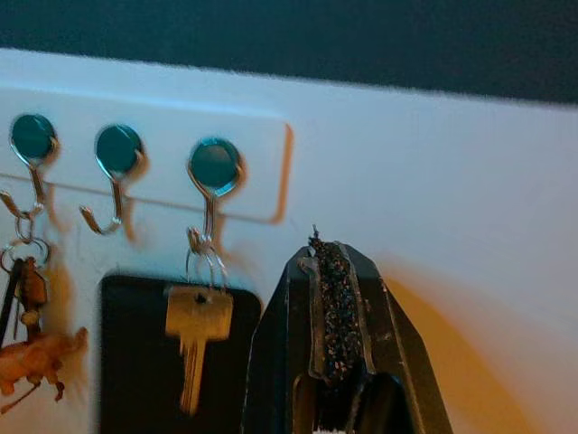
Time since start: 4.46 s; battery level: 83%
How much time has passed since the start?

4.46 s have passed since the start.

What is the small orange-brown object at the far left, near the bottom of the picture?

It is a small animal figure that looks like an elephant.

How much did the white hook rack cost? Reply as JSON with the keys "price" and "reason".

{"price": null, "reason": "The photo doesn't show what the rack cost, so I can't tell."}

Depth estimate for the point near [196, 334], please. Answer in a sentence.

Its depth is about 13.7 cm.

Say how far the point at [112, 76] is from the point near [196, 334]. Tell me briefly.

Close to 10.8 cm.

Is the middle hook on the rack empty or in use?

Empty, nothing hanging on it.

